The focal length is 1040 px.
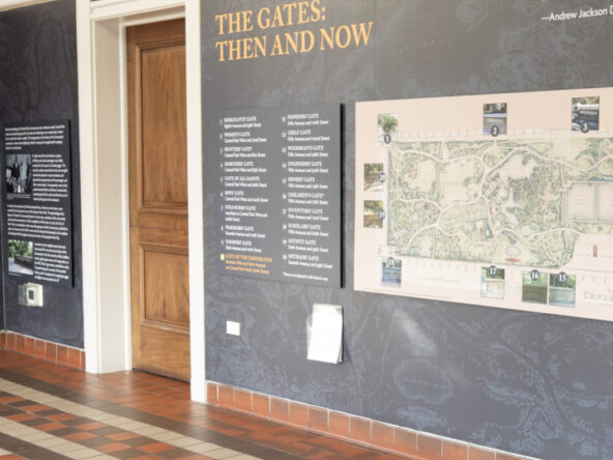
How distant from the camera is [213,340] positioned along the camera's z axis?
6.45 meters

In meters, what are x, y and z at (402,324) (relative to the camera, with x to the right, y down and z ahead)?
(0.49, 0.49, 5.25)

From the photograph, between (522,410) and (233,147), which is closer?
(522,410)

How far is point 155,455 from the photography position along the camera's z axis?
5.29 meters

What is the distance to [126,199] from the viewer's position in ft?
24.6

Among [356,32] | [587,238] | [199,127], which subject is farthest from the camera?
[199,127]

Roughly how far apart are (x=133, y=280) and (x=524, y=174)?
3698 mm

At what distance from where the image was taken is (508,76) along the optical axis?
4.67 m

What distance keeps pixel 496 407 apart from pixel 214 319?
221cm

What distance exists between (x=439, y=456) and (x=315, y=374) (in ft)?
3.19

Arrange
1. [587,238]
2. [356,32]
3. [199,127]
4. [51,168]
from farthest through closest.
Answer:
[51,168], [199,127], [356,32], [587,238]

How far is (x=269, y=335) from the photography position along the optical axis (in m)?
6.04

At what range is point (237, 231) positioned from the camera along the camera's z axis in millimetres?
6203

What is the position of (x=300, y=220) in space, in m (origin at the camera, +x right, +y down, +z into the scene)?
(-0.03, -0.05, 5.77)

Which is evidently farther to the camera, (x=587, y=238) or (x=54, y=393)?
(x=54, y=393)

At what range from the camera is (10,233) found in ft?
27.2

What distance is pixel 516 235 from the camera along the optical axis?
15.3 ft

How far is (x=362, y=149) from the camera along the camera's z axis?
5.39 m

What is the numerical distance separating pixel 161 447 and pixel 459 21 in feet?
8.68

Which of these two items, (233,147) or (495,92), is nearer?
(495,92)

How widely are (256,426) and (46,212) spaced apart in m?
2.82

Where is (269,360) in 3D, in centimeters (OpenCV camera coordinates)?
(-21, 76, 604)

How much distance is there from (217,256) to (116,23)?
204cm
